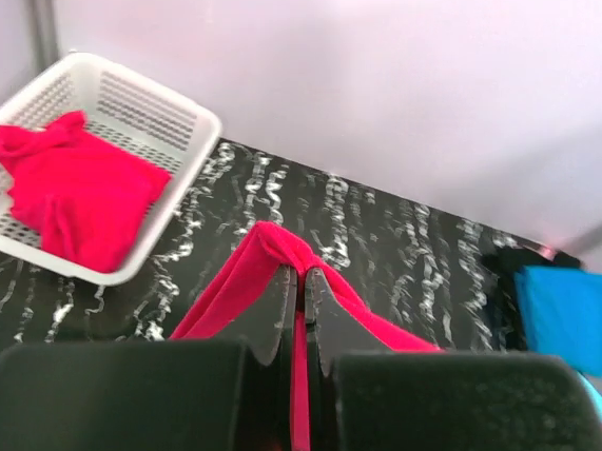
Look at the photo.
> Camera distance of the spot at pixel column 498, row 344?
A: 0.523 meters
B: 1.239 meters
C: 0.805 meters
C
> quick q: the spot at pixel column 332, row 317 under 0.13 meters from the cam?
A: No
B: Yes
B
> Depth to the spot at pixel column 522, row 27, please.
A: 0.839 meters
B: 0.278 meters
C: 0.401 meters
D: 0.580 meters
D
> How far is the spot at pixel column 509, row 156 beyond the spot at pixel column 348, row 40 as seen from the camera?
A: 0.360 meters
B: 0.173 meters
B
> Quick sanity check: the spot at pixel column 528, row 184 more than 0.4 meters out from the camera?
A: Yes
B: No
A
